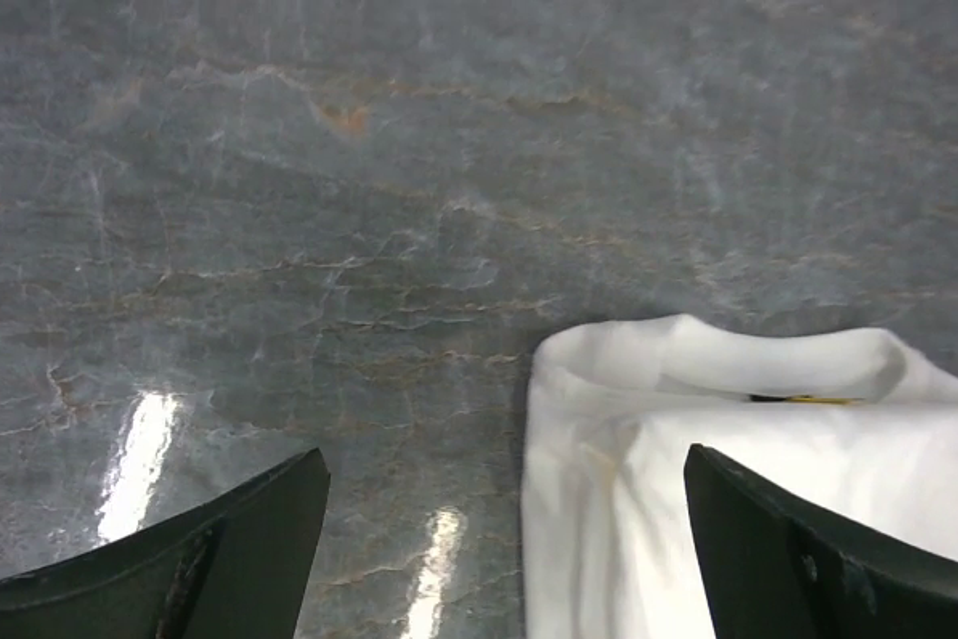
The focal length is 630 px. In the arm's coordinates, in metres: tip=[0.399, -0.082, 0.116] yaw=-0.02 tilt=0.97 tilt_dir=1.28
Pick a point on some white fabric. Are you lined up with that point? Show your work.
White fabric: at (917, 464)
Going straight down, the gripper lands at: (410, 446)
Gap right in the picture ≈ 0.224 m
Gap up in the picture ≈ -0.013 m
Picture right, in the arm's axes = (cos(yaw), sin(yaw)) = (cos(-0.02), sin(-0.02)) = (1.000, -0.020)
Picture up, in the arm's axes = (-sin(yaw), cos(yaw)) = (0.020, 1.000)
Move = gap right · picture right + gap up · picture up = 0.224 · (1.000, -0.020) + (-0.013) · (0.020, 1.000) = (0.224, -0.017) m
Goal = tip + move = (0.399, -0.082) + (0.224, -0.017) = (0.623, -0.099) m
Length of the move = √(0.224² + (-0.017)²) = 0.225 m
Lined up (within 0.02 m)? 0.225 ≥ 0.02, so no
